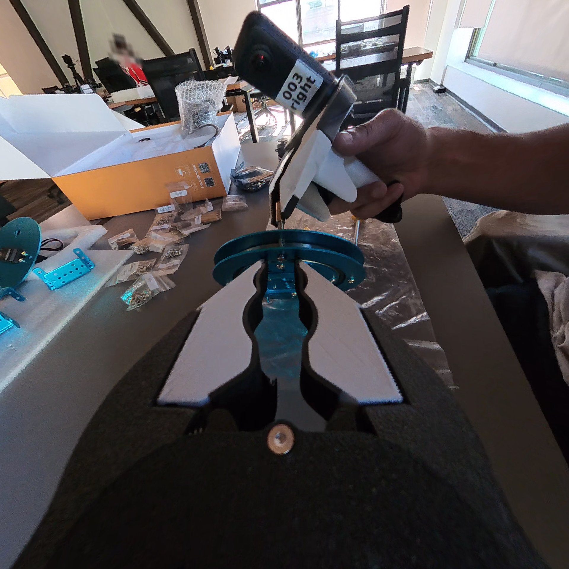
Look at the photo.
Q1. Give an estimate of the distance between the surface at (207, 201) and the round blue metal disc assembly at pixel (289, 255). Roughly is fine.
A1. Around 337 mm.

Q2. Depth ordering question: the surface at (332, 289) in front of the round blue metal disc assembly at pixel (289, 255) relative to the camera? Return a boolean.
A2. True

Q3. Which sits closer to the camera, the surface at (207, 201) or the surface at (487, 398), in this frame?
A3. Pretty sure it's the surface at (487, 398).

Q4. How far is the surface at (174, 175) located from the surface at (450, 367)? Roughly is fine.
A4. Roughly 473 mm in a straight line.

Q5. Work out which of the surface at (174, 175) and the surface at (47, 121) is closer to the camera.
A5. Closer: the surface at (174, 175)

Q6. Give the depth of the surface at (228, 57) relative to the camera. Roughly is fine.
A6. Somewhere near 3365 mm.

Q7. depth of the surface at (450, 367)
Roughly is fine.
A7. Around 184 mm.

